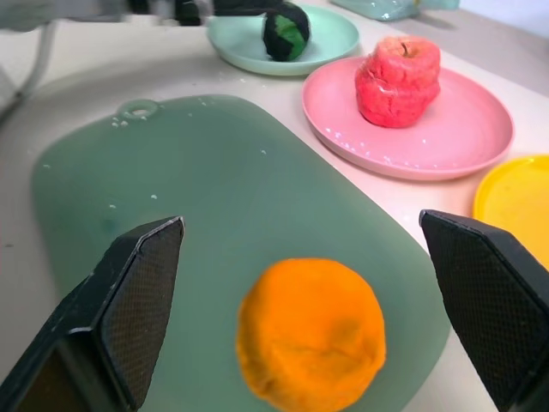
### Identify the one closer to the camera: the spot at (229, 123) or the spot at (274, 284).
the spot at (274, 284)

### Identify the one closer to the camera: the spot at (237, 114) or the spot at (322, 321).
the spot at (322, 321)

### Identify the one closer to the camera: the spot at (288, 124) or the spot at (128, 340).
the spot at (128, 340)

